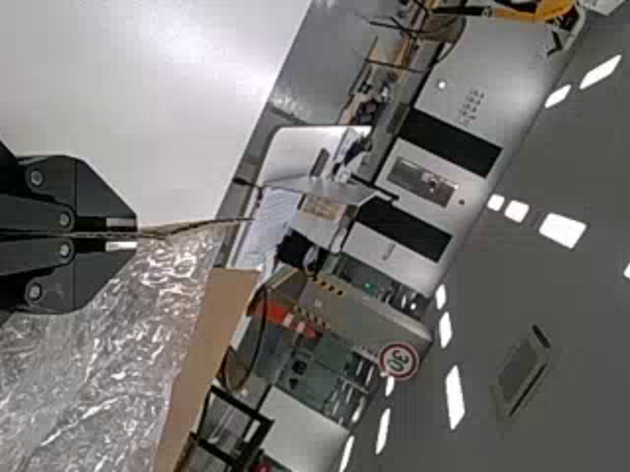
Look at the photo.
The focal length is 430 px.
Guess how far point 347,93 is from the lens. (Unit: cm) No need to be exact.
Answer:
About 428 centimeters from the camera.
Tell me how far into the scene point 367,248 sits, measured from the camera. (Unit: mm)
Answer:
It's 10856 millimeters away.
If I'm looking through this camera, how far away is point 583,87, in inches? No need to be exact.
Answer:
Depth: 275 inches.
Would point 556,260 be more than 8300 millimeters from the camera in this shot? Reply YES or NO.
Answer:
NO
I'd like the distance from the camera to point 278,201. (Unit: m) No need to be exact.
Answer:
1.18 meters from the camera.
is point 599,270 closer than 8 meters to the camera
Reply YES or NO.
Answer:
YES
